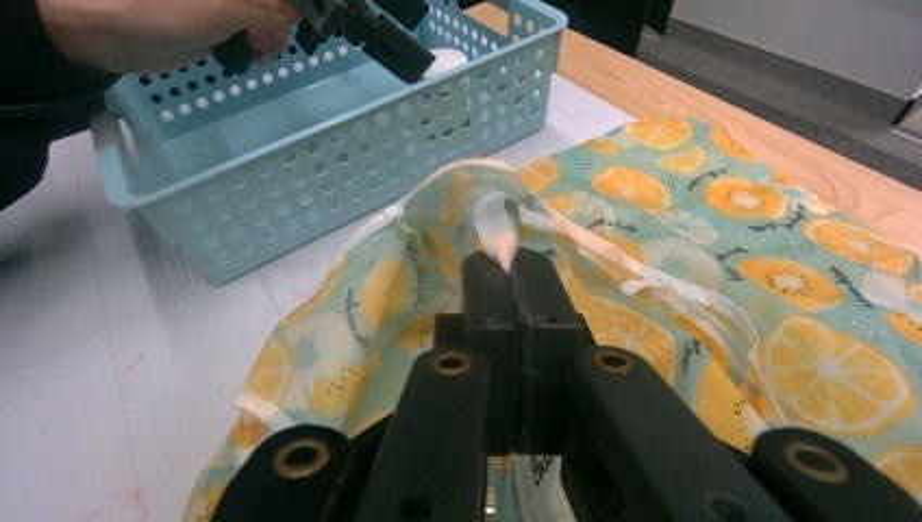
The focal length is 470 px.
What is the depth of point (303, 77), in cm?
43.7
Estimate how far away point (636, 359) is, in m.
0.073
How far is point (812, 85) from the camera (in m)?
1.378
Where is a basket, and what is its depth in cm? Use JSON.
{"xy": [251, 157], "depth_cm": 24.8}
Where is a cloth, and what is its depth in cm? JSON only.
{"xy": [727, 279], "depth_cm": 22.8}
